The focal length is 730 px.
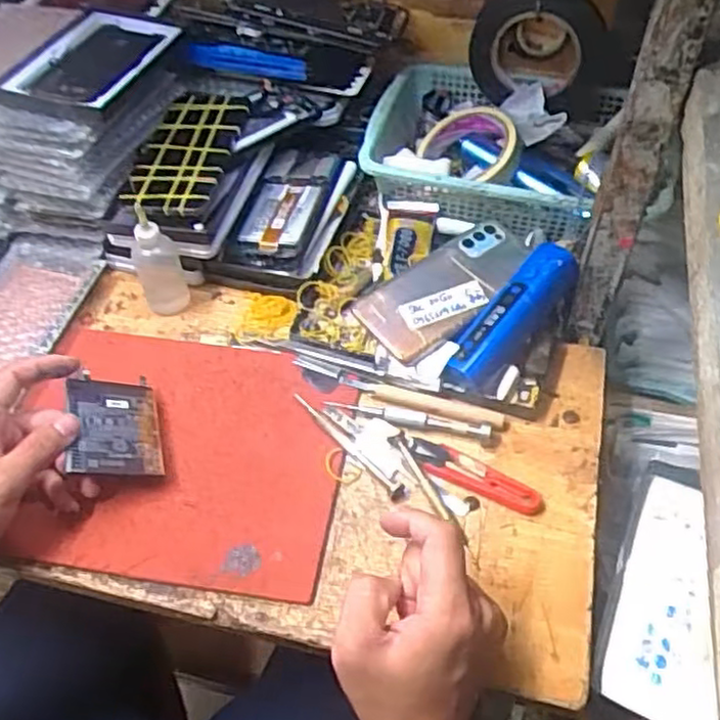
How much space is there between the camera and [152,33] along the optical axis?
64.1cm

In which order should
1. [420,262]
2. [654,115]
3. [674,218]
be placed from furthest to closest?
1. [674,218]
2. [420,262]
3. [654,115]

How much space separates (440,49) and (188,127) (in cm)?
27.0

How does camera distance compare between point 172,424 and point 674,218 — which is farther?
point 674,218

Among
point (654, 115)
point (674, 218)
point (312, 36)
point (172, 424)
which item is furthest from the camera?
point (674, 218)

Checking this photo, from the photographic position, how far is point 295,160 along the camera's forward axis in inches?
27.12

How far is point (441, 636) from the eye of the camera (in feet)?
1.196

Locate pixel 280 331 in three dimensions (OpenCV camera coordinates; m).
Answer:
(-0.065, -0.023, 0.597)

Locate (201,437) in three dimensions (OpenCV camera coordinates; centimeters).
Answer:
(-11.6, 5.6, 53.3)

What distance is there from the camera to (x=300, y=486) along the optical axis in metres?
0.502

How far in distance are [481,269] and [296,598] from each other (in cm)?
29.8

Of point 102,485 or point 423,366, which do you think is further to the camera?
point 423,366

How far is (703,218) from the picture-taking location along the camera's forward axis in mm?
357

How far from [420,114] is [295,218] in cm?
18.6

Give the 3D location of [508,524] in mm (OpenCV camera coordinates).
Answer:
(100, 111, 491)

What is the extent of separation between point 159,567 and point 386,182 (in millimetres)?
371

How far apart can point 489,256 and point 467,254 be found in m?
0.018

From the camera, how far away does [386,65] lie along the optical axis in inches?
28.84

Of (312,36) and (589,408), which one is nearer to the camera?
(589,408)

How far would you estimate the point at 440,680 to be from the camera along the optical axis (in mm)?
365

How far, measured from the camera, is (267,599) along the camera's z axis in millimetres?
456

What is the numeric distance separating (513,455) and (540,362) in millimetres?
81

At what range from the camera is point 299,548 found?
0.474 meters
